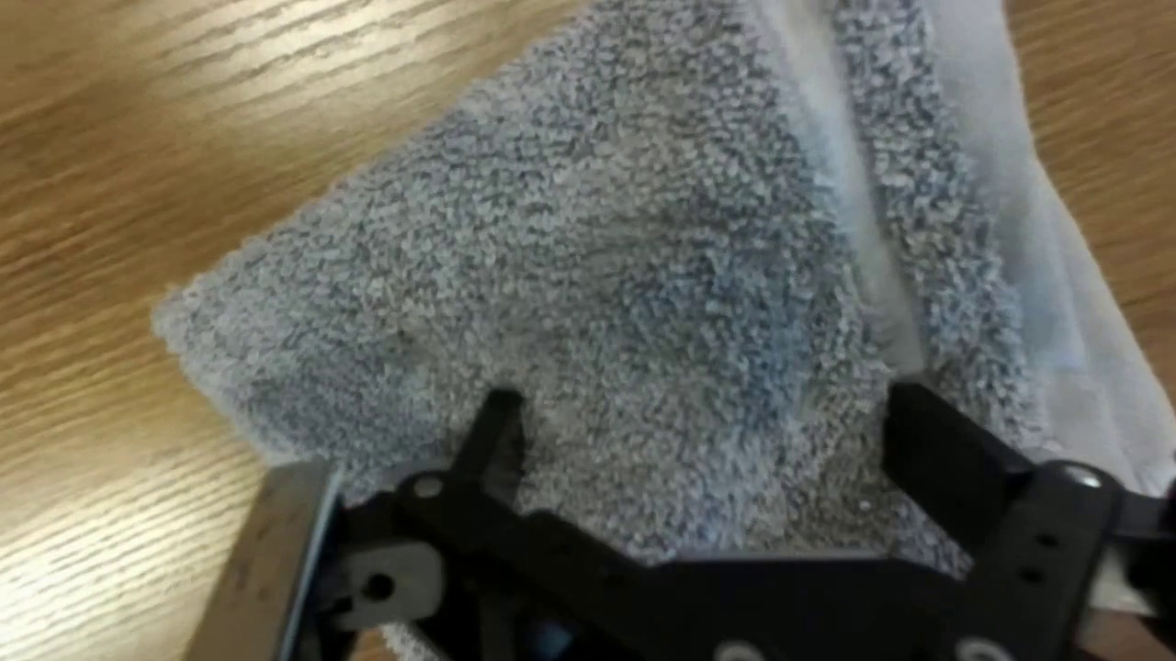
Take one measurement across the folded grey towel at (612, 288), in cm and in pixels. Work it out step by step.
Real span ≈ 20.7 cm
Edges: (184, 288), (1106, 288)
Span in the image = 1106 − 184 = 922 px
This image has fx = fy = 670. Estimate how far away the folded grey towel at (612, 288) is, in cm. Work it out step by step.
Depth = focal length × real span ÷ span in the image = 670 × 20.7 ÷ 922 = 15.0 cm
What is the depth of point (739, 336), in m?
0.15
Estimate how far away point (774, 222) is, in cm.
14.1
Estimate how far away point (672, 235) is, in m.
0.14
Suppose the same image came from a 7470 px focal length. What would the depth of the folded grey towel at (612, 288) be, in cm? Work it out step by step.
Depth = focal length × real span ÷ span in the image = 7470 × 20.7 ÷ 922 = 167.7 cm
